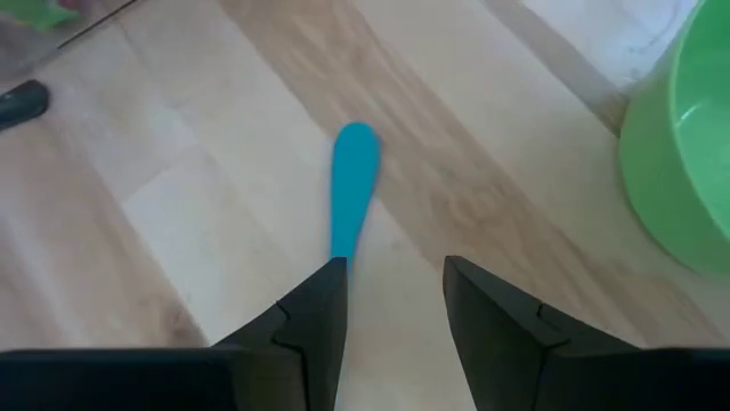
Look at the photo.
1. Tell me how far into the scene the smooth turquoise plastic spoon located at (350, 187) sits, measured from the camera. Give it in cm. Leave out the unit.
15.1
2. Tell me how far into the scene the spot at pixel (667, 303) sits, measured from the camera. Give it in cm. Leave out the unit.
13.7
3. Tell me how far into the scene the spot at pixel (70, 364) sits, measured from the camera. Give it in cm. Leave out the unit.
3.5
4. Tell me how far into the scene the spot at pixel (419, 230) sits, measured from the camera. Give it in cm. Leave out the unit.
14.7
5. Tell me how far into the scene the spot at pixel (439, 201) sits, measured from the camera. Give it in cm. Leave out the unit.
14.9
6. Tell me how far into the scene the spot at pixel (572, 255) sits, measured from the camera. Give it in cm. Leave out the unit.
14.2
